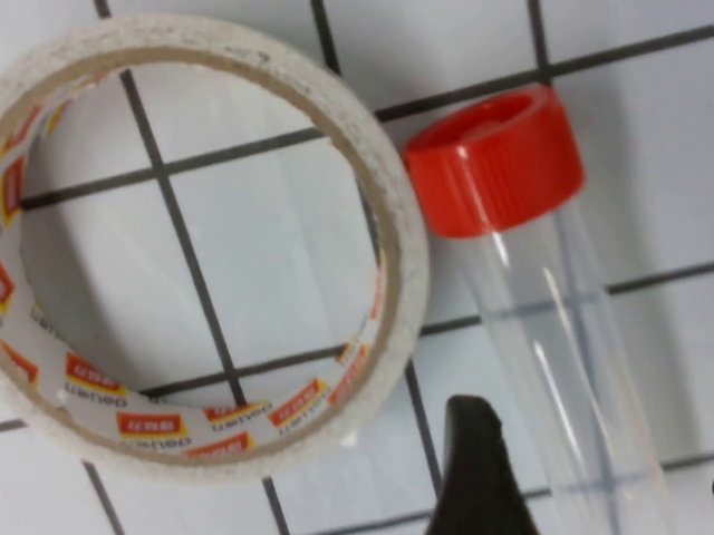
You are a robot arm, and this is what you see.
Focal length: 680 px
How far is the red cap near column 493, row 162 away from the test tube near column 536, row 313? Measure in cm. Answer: 5.0
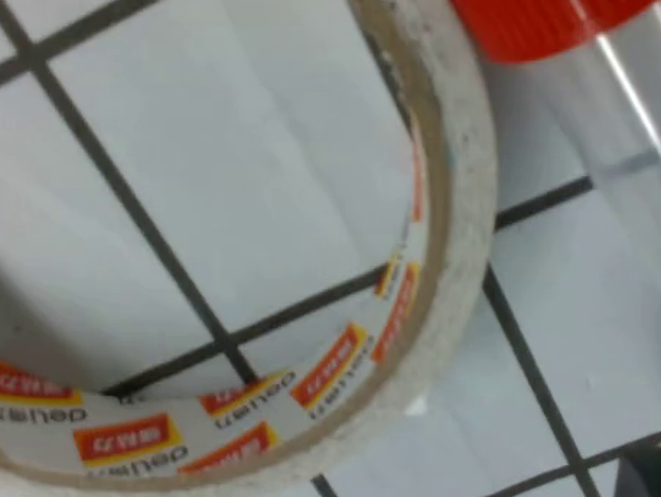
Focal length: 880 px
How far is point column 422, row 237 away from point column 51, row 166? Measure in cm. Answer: 5.1
